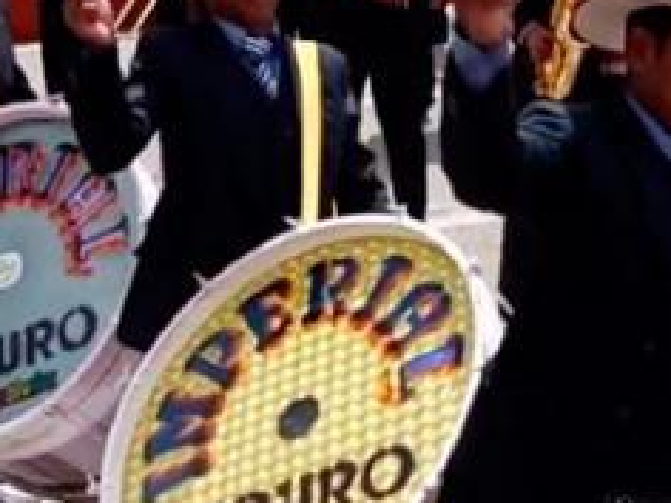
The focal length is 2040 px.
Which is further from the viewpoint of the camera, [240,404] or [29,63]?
[29,63]

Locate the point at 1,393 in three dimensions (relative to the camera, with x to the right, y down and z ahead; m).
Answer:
(-0.91, 0.39, 5.57)

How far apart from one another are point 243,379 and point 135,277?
0.76 m

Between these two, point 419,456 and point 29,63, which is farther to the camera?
point 29,63

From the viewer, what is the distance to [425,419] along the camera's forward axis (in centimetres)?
411

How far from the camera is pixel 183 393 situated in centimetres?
448

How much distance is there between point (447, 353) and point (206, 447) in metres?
0.57

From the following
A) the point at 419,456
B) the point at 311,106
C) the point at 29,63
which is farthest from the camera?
the point at 29,63

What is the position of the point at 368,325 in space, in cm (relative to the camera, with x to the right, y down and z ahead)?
(7, 16, 435)

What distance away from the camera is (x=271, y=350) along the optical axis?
4431mm

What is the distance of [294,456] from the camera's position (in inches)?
167

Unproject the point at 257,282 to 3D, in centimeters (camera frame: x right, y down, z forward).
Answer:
(-17, 7, 451)

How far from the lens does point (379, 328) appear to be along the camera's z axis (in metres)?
4.34

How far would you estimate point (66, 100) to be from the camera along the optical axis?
5.21 meters

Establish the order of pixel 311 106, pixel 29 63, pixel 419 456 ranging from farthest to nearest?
pixel 29 63 > pixel 311 106 > pixel 419 456

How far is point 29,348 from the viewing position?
221 inches

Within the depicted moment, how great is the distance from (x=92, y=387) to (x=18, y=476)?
0.47 m

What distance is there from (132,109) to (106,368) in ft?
2.31

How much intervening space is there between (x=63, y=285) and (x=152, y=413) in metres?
1.24

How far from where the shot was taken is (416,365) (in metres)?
4.24

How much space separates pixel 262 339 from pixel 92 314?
48.9 inches

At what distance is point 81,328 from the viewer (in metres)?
5.57
